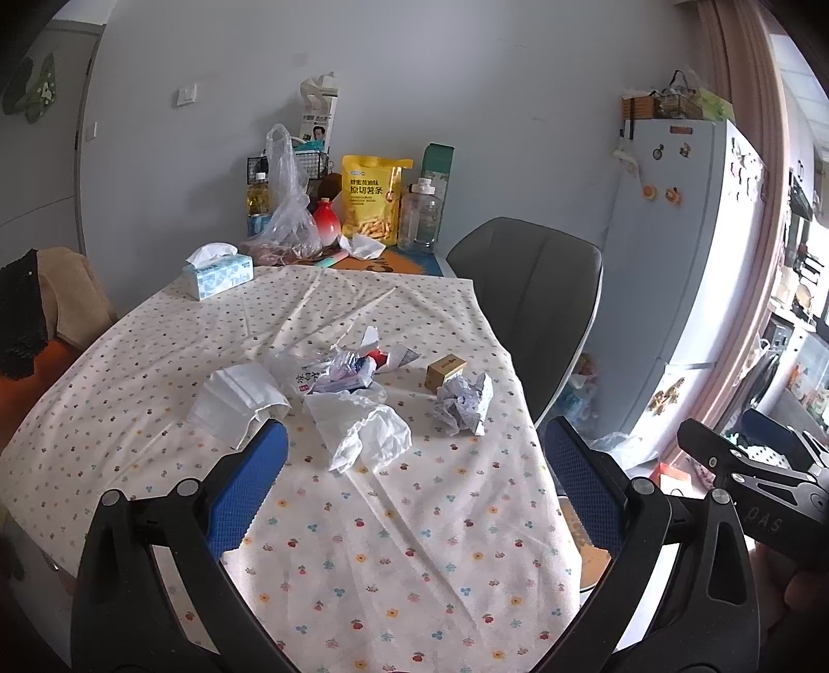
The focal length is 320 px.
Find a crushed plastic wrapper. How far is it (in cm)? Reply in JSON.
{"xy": [461, 403], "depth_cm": 29.0}
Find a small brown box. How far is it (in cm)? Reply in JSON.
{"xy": [447, 365], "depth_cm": 37.4}
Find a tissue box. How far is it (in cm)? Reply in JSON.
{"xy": [228, 272], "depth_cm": 55.3}
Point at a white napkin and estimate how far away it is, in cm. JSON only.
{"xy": [237, 393], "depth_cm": 27.6}
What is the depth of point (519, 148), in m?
0.990
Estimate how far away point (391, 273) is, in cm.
71.3
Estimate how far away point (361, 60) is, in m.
0.808
